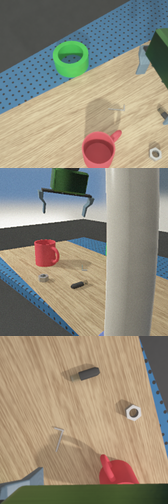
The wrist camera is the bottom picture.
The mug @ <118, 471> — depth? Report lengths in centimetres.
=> 29.4 cm.
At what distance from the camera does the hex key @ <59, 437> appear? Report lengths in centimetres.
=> 32.2 cm.
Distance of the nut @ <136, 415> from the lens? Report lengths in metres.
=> 0.305 m.
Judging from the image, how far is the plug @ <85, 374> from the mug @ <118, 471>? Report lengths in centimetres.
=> 17.2 cm.
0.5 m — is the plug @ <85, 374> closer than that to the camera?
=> Yes.
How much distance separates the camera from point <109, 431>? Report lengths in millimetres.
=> 322 mm.
